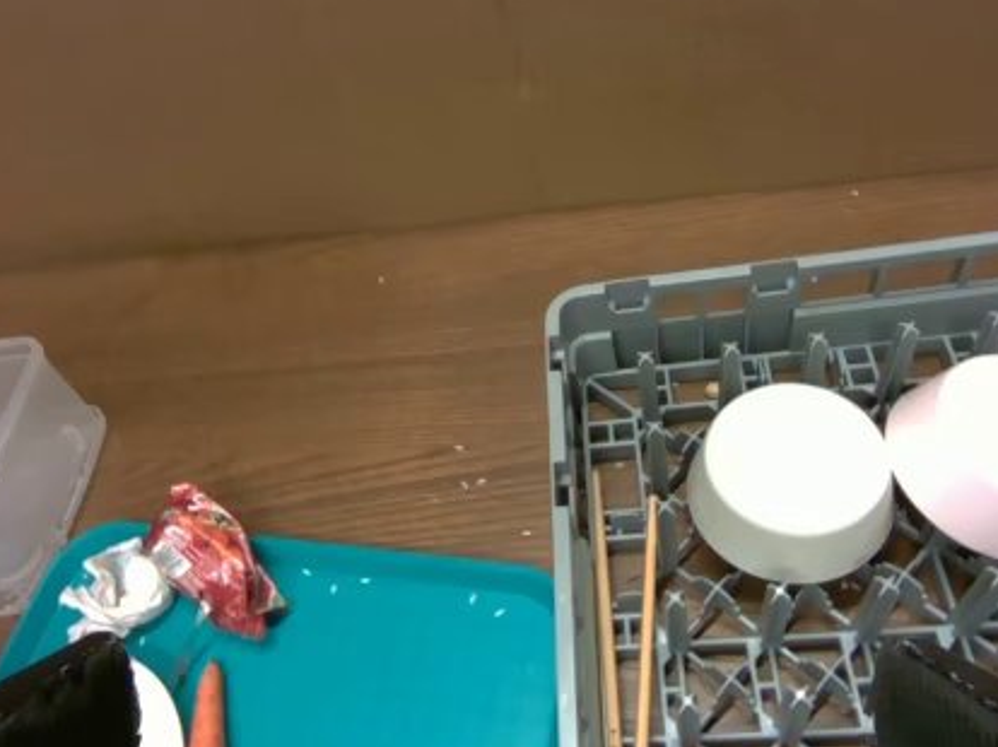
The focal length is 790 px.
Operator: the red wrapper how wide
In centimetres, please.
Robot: ~5.6 centimetres.
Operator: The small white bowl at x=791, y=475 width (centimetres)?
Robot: ~10.7 centimetres.
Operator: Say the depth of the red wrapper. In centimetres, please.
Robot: ~55.8 centimetres.
